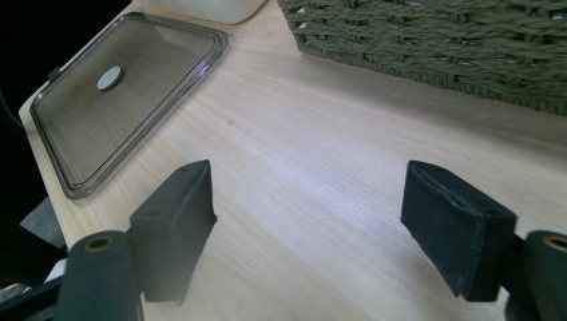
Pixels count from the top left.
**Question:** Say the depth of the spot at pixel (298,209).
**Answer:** Its depth is about 15.8 cm.

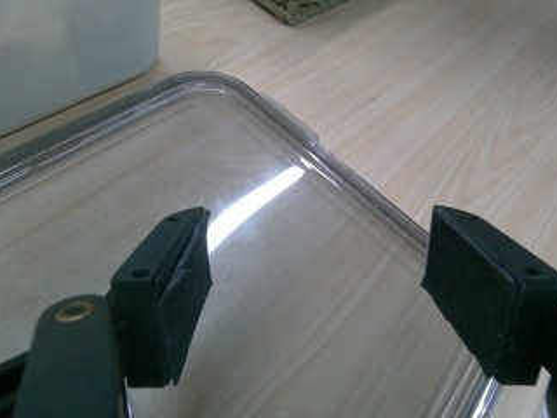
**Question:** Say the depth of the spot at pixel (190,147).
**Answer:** Its depth is about 18.2 cm.

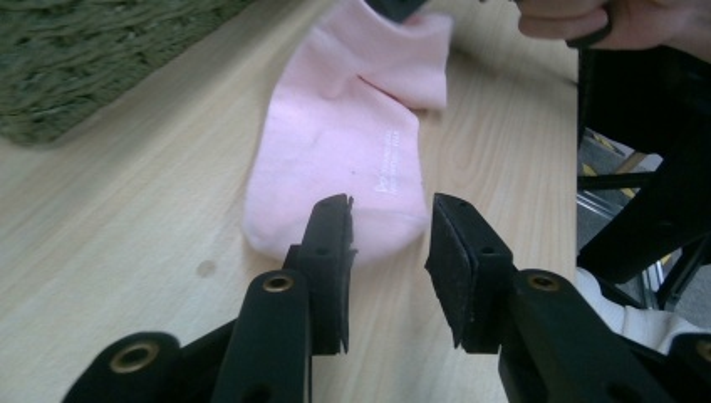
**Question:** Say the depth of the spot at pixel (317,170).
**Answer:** Its depth is about 15.9 cm.

